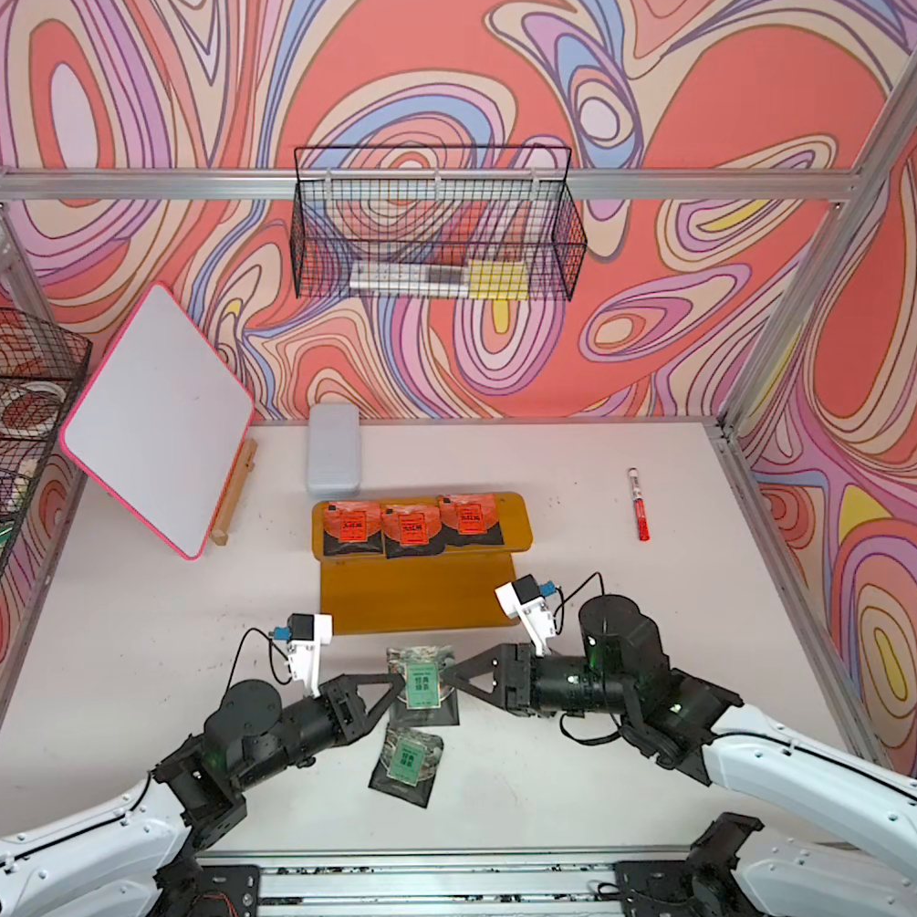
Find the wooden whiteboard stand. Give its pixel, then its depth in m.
(230, 504), 1.050 m
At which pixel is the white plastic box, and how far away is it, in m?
(333, 438), 1.183 m
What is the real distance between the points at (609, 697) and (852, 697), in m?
0.565
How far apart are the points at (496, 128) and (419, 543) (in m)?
0.559
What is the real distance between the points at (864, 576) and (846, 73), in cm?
65.4
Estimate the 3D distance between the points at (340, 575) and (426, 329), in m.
0.432
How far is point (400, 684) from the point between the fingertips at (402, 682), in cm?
0.7
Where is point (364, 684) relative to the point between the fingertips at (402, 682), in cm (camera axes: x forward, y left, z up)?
-2.8, 4.3, 0.6
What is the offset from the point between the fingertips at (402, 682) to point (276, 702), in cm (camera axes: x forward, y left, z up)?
-13.7, 12.2, 2.2
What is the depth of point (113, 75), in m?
0.825
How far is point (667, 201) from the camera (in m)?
0.957
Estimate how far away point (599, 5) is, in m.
0.784
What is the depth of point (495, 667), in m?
0.706
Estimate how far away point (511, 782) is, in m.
0.836
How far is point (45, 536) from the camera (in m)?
1.107
